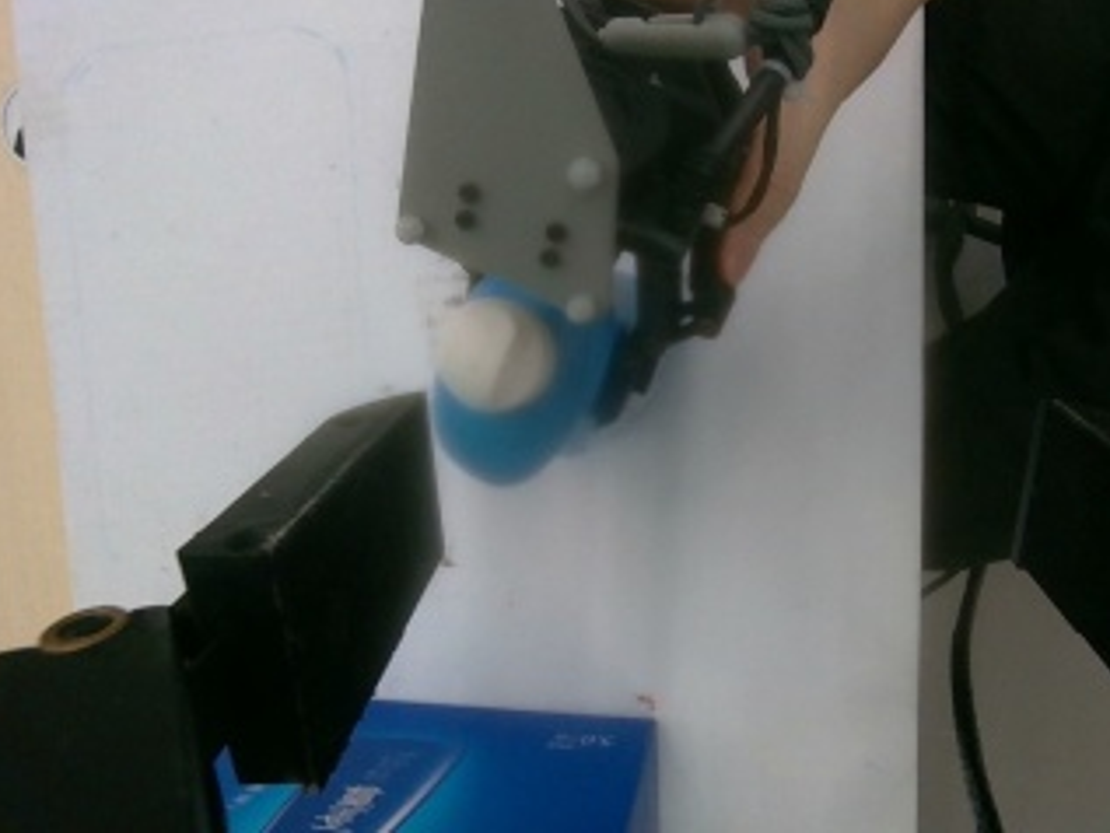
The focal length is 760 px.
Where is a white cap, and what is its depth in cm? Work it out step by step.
Location: (495, 344)
Opposite edges: (435, 355), (555, 355)
Span in the image = 555 - 435 = 120 px
Physical span ≈ 3.5 cm
Depth = focal length × physical span / span in the image = 760 × 3.5 / 120 = 22.2 cm
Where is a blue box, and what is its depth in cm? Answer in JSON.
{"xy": [446, 771], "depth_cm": 36.8}
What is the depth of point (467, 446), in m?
0.250
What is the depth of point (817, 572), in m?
0.404
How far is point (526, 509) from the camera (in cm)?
42.1
